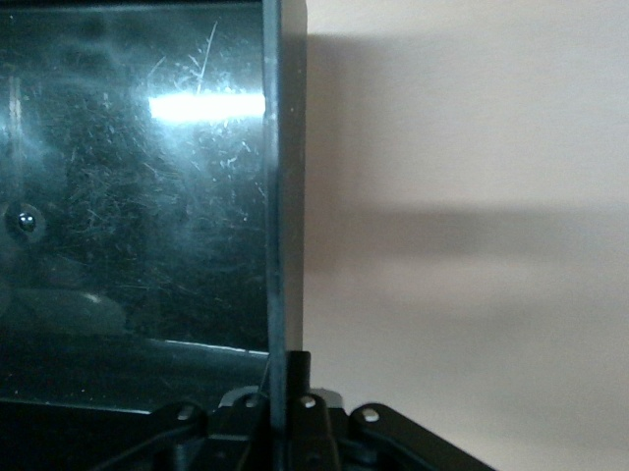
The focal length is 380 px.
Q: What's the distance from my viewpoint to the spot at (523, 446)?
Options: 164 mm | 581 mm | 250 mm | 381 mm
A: 250 mm
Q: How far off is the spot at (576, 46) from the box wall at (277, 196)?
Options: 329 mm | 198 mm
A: 198 mm
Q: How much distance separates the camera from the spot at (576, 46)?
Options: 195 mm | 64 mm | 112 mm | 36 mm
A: 195 mm
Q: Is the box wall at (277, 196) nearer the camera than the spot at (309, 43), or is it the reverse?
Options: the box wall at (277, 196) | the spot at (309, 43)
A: the box wall at (277, 196)
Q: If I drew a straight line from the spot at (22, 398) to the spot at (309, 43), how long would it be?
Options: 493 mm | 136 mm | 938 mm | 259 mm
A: 259 mm
